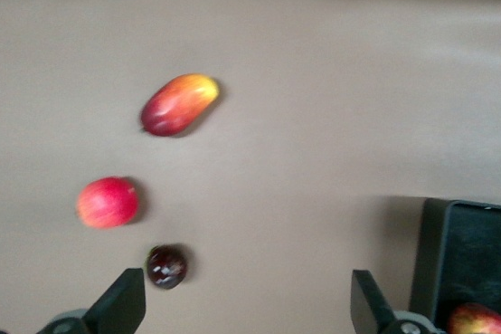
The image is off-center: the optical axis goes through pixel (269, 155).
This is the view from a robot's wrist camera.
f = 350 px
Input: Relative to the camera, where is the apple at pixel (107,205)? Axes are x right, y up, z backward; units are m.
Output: [-0.223, -0.068, -0.478]
